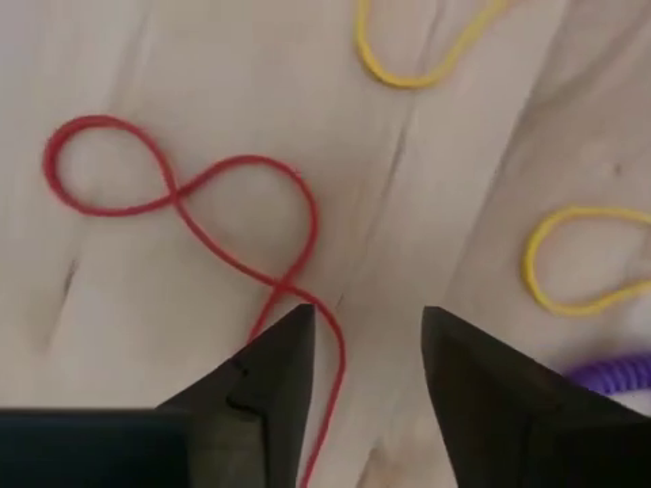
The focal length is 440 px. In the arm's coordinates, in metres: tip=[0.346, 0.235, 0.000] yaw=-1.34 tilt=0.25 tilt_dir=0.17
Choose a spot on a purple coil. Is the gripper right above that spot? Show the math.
Purple coil: pixel (629, 373)
Where the gripper would land: (374, 312)
Gap right in the picture ≈ 0.068 m
Gap up in the picture ≈ -0.016 m
Picture right, in the arm's axes = (cos(yaw), sin(yaw)) = (cos(-1.34), sin(-1.34)) = (0.229, -0.973)
Picture up, in the arm's axes = (-sin(yaw), cos(yaw)) = (0.973, 0.229)
Move = gap right × picture right + gap up × picture up = 0.068 × (0.229, -0.973) + (-0.016) × (0.973, 0.229) = (0.000, -0.070) m
Goal = tip + move = (0.346, 0.235) + (0.000, -0.070) = (0.346, 0.165) m
Length of the move = √(0.000² + (-0.070)²) = 0.070 m
Lined up (within 0.02 m)? 0.070 ≥ 0.02, so no
